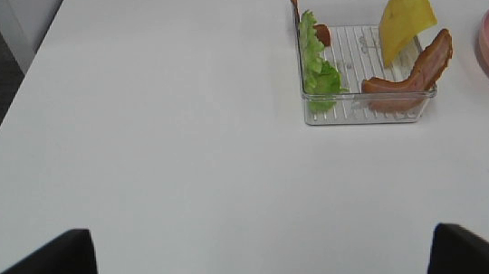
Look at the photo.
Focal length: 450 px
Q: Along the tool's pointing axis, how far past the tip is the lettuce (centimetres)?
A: 36.8
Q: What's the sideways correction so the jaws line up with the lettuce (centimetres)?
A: right: 6.9
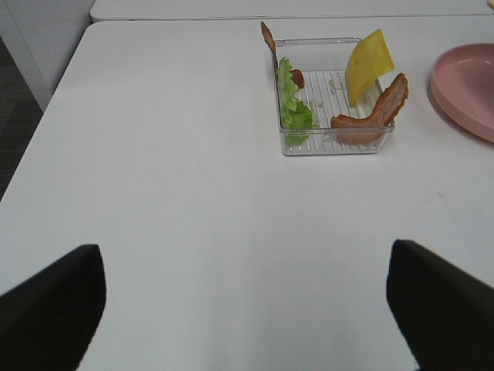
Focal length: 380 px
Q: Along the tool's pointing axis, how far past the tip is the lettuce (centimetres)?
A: 36.9
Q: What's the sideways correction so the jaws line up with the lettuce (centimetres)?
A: right: 6.9
